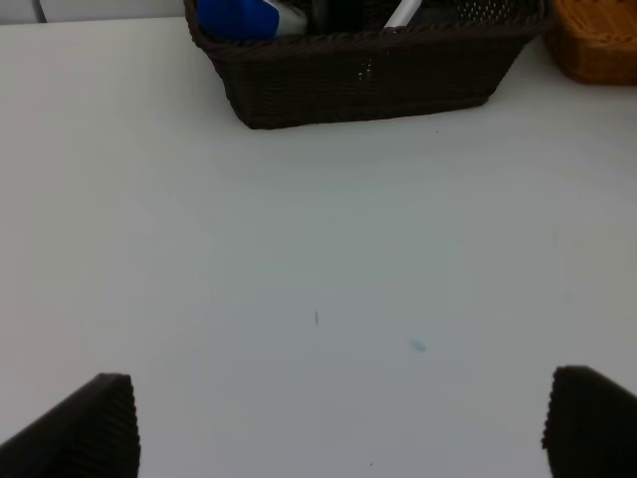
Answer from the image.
Question: How far back from the lens is the spot at pixel (287, 234)?
A: 465 mm B: 221 mm
Answer: A

Question: What's the distance from my viewpoint to the dark brown basket at (368, 70)?
A: 297 mm B: 492 mm C: 814 mm
Answer: B

Question: distance from the spot at pixel (287, 234) to the dark brown basket at (368, 70)?
A: 597 mm B: 300 mm C: 151 mm
Answer: C

Question: Can you tell how far the spot at pixel (513, 26) is from the camera?
A: 809 mm B: 479 mm
Answer: B

